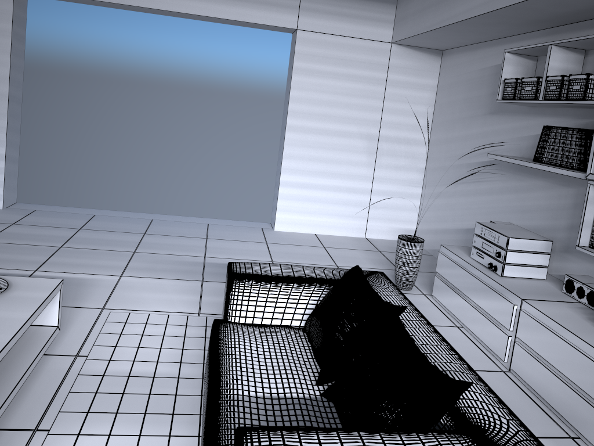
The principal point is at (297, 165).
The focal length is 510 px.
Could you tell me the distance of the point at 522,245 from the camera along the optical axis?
11.1ft

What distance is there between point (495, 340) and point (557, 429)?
72 centimetres

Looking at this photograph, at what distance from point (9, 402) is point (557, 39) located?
13.1 ft

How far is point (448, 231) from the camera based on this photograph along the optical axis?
5.20 m

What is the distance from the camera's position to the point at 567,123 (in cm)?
359

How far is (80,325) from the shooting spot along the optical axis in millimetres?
2988

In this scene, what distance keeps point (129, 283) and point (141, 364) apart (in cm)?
116

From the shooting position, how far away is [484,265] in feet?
11.8

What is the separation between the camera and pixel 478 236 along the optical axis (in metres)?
3.71

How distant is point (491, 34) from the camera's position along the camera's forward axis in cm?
444

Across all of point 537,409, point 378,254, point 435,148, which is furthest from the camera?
point 435,148

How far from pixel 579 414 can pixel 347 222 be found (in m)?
3.55

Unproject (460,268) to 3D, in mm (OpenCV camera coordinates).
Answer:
(1185, 739, 3711)

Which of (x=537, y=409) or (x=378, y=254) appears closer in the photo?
(x=537, y=409)

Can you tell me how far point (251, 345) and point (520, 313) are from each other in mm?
1630

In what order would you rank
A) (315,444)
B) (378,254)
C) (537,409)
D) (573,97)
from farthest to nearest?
(378,254), (573,97), (537,409), (315,444)

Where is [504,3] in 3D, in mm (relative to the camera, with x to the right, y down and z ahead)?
(1386, -1081, 3407)

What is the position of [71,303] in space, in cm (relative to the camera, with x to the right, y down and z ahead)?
(-144, 88, 327)

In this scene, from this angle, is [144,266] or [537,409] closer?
[537,409]

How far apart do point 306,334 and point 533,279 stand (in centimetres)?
181

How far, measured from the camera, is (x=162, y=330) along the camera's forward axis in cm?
305

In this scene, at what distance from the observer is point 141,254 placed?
4384 millimetres

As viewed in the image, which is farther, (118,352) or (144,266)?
(144,266)
